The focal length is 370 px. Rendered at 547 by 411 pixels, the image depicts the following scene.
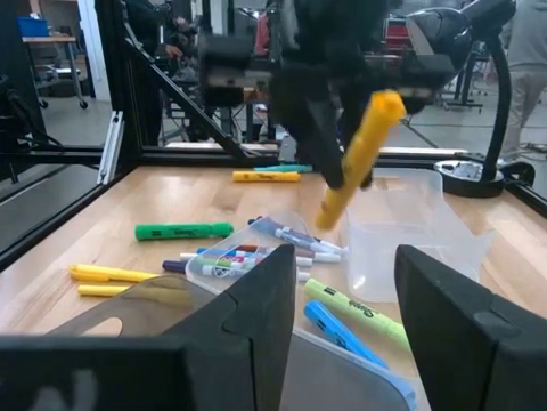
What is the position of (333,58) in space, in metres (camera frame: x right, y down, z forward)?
(0.042, -0.101, 0.252)

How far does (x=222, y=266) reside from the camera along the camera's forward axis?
1.373ft

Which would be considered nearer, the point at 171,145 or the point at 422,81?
the point at 422,81

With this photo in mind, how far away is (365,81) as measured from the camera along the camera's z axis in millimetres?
253

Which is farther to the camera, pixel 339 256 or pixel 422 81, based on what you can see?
pixel 339 256

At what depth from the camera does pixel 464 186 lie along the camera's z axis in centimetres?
63.6

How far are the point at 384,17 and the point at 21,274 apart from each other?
45.2 cm

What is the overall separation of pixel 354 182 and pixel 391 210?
1.122ft

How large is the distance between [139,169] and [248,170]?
0.225 meters

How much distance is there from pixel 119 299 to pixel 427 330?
0.356 metres

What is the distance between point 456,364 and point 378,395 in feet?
0.492

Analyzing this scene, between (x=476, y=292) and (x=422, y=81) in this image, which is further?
(x=422, y=81)

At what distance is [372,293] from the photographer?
37.6cm

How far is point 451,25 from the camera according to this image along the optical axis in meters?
0.565

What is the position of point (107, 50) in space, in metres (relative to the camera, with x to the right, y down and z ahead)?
(-0.304, -0.285, 0.707)

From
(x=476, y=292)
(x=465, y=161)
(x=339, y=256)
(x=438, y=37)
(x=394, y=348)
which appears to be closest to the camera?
(x=476, y=292)

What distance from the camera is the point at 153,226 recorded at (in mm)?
497

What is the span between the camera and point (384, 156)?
0.817 metres

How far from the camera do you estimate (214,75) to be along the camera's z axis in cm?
24.8

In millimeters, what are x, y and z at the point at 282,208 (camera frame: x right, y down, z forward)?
(15, 4, 586)

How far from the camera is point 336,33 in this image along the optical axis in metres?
0.251

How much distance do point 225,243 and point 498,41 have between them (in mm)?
528

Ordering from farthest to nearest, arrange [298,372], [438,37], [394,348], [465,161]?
[465,161]
[438,37]
[394,348]
[298,372]
